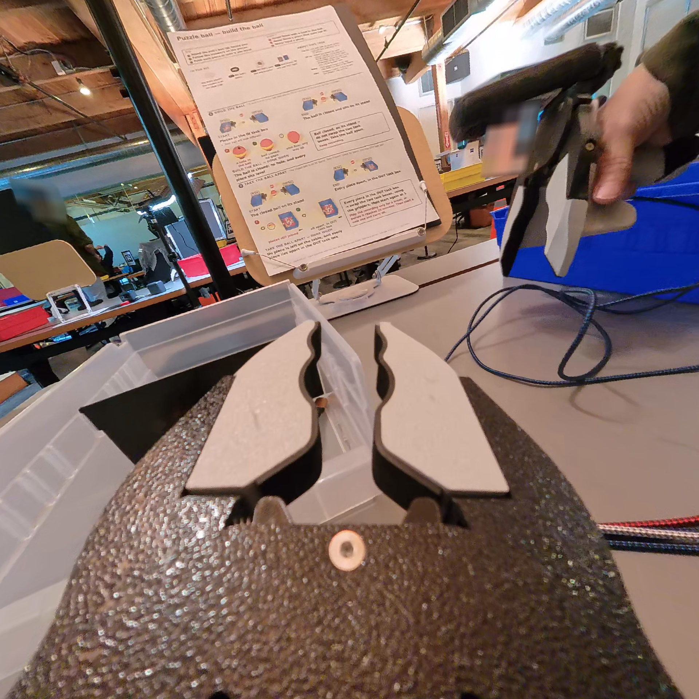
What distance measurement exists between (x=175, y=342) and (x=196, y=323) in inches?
1.37

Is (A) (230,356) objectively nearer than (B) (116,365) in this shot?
Yes

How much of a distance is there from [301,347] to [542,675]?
91mm

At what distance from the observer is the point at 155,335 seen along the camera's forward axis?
0.359 metres

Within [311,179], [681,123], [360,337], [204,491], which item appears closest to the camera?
[204,491]

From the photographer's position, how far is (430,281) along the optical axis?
0.563 metres

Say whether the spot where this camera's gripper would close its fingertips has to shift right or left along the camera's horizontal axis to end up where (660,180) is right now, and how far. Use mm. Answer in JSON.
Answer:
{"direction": "right", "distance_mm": 267}

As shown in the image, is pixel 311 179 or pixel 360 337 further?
pixel 311 179

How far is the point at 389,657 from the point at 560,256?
27.8 cm

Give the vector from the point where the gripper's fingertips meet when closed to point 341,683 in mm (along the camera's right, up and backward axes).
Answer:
(-1, -52, 106)

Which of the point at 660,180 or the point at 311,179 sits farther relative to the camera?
the point at 311,179

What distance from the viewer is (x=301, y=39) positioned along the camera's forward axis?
1.606 feet

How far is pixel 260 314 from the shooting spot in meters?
0.389

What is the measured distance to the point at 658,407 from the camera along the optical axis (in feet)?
0.642

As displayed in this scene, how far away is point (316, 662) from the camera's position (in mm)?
38

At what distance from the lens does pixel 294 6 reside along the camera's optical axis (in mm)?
4032

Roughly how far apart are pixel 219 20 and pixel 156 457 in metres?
5.984

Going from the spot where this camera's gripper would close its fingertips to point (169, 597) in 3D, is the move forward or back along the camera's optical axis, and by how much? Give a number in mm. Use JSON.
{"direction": "back", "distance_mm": 99}

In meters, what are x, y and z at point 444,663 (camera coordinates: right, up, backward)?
(0.012, -0.041, -0.038)

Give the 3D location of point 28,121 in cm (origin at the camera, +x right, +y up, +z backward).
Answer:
(-508.2, 361.2, -464.4)

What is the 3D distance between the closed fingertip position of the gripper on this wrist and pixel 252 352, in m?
0.143

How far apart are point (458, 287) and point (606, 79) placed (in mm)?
283

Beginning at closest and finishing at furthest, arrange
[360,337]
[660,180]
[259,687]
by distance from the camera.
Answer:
[259,687], [660,180], [360,337]

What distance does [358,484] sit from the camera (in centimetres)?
16.8

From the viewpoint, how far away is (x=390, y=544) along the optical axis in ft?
0.164

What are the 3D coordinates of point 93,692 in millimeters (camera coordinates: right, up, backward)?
(-31, -42, -36)

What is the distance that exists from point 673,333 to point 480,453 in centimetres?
31.6
